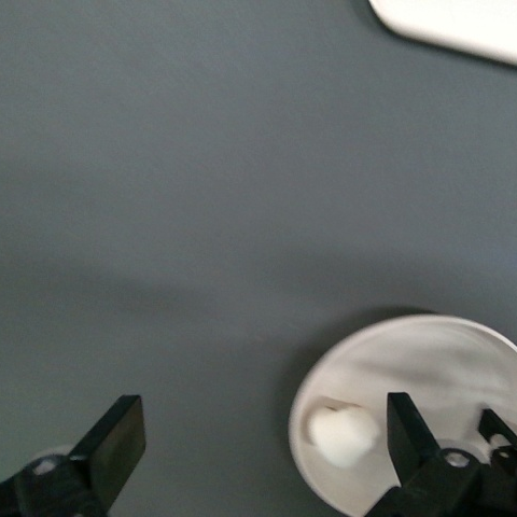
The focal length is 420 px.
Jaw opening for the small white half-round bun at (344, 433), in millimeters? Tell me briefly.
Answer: 50 mm or so.
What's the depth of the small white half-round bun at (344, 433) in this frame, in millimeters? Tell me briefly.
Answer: Somewhere near 344 mm.
